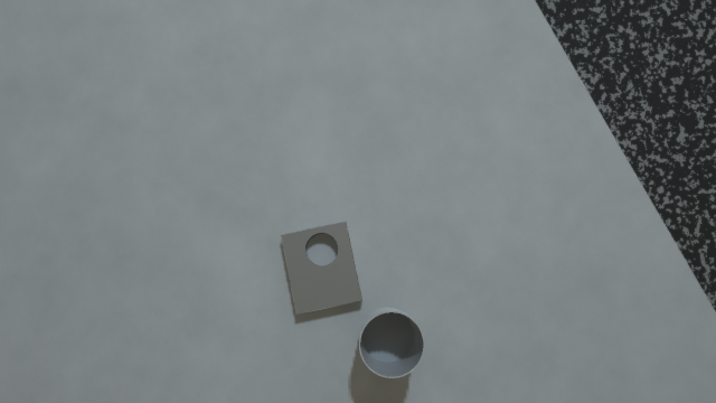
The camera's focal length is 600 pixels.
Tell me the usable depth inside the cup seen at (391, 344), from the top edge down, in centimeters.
5.7
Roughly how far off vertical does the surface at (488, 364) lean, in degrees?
90
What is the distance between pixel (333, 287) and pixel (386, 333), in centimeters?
5.6
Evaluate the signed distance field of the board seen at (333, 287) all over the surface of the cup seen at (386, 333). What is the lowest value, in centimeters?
1.2
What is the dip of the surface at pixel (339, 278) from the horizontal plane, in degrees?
0
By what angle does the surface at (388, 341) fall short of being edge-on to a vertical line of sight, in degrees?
90
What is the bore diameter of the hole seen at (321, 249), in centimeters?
2.6
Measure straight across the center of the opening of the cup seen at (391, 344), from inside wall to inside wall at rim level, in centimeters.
4.4
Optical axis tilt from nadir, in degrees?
6
